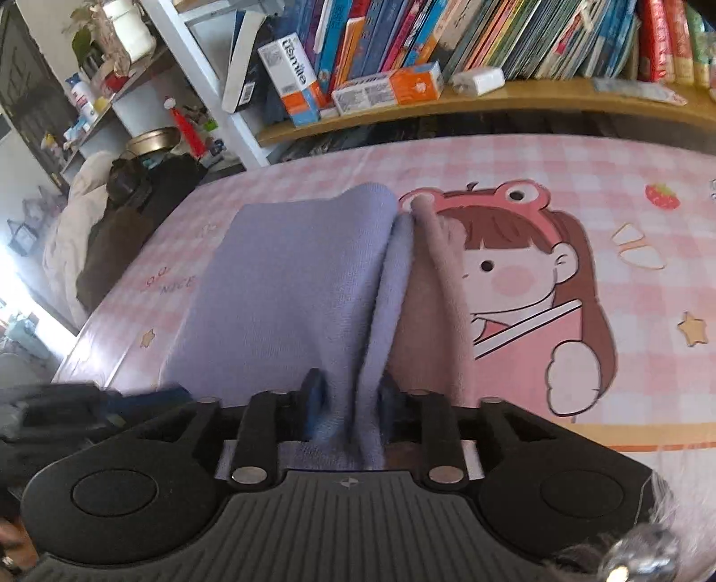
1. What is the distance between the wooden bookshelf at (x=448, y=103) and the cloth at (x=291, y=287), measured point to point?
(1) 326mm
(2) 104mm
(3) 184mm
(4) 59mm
(1)
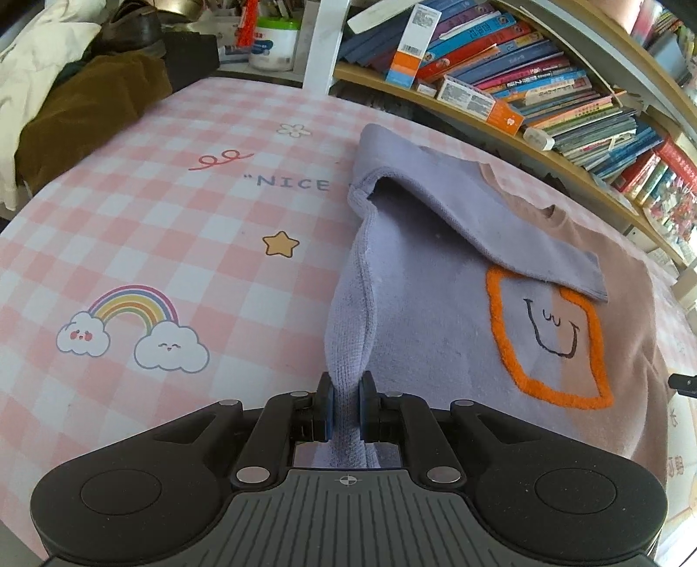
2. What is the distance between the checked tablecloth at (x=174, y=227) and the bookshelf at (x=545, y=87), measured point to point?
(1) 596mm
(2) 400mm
(1)
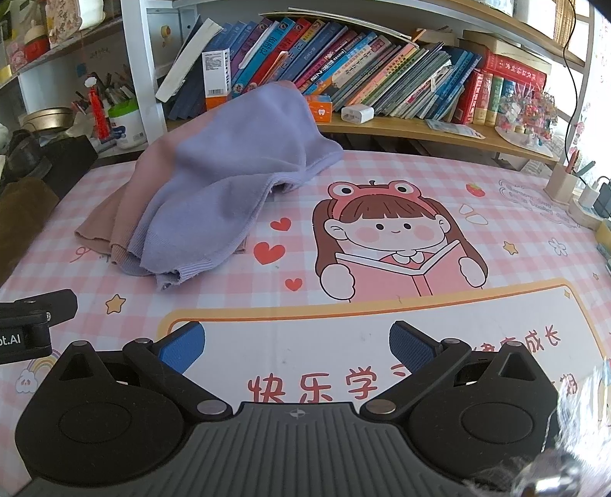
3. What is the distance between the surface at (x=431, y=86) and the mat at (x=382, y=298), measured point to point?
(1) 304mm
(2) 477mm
(2)
